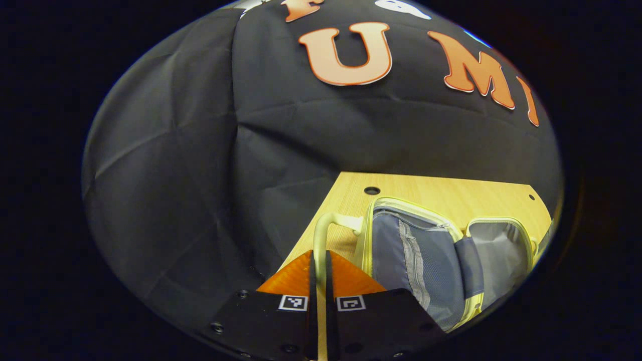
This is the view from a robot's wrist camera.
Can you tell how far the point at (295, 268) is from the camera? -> 10.7 cm
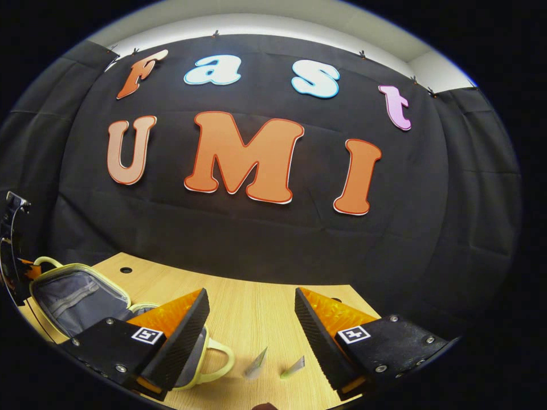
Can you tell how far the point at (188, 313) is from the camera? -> 9.3 cm
